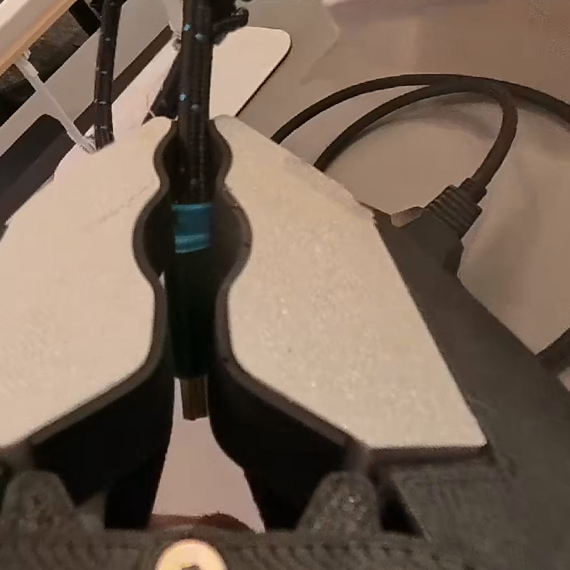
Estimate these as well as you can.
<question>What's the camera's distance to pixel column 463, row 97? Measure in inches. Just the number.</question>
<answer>15.0</answer>
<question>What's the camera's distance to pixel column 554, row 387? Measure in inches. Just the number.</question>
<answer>3.1</answer>
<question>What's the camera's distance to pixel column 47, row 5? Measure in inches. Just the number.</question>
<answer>13.8</answer>
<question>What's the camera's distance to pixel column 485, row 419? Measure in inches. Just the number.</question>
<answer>2.9</answer>
